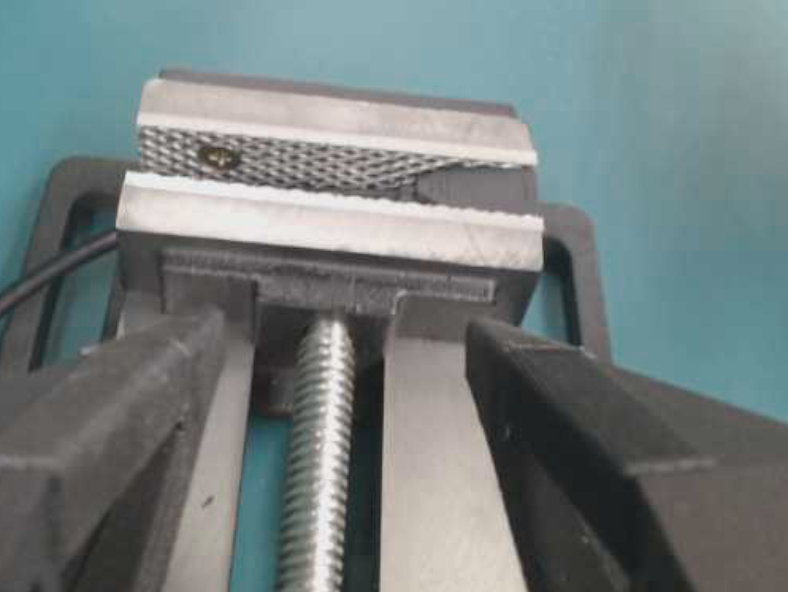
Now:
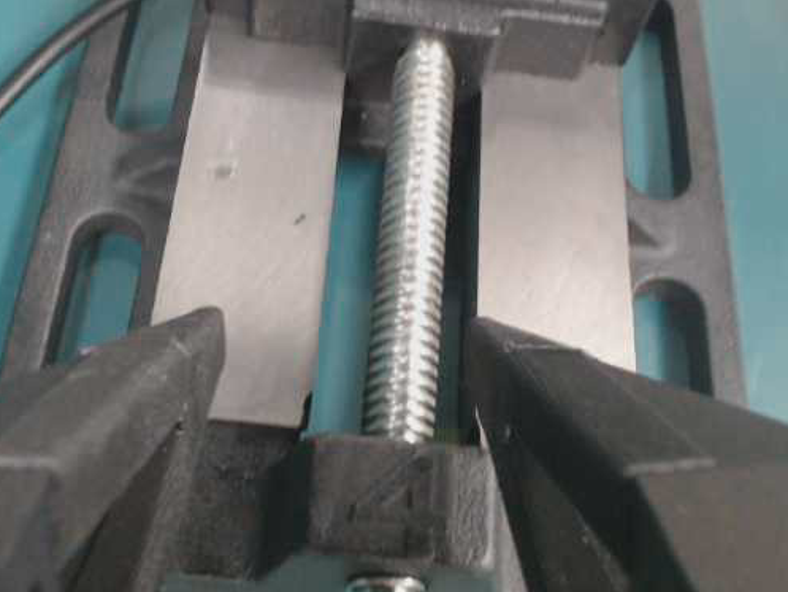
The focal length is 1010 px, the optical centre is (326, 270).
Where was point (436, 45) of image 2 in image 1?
[337, 326]
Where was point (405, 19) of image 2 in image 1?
[306, 303]
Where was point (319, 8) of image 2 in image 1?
[227, 291]
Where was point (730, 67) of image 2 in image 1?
[627, 307]
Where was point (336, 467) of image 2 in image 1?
out of view
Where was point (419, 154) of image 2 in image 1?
[319, 439]
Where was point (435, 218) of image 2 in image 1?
[334, 505]
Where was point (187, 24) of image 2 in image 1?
[110, 283]
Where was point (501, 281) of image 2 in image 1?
[403, 558]
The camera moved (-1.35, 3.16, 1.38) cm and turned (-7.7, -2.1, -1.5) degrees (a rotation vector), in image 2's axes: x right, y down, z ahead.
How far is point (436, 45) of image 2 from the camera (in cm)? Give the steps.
In image 1: (337, 326)
Lens distortion: small
Without the rotation = (337, 326) rotated by (7.7, 2.1, 1.5) degrees = (374, 191)
Shift in y = 191 - 45 = 146 px
Pixels from centre = 191 - 270 = -79 px
Depth = (focal length · move down - pixels from centre · move ahead) / shift = (1010 · 3.16 - (-79) · 1.38) / 146 = (3191.6 - (-109.02)) / 146 = 3300.62 / 146 = 22.6 cm
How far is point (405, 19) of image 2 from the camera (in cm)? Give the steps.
In image 1: (306, 303)
Lens distortion: small
Without the rotation = (306, 303) rotated by (7.7, 2.1, 1.5) degrees = (344, 167)
Shift in y = 167 - 19 = 148 px
Pixels from centre = 167 - 270 = -103 px
Depth = (focal length · move down - pixels from centre · move ahead) / shift = (1010 · 3.16 - (-103) · 1.38) / 148 = (3191.6 - (-142.14)) / 148 = 3333.74 / 148 = 22.5 cm
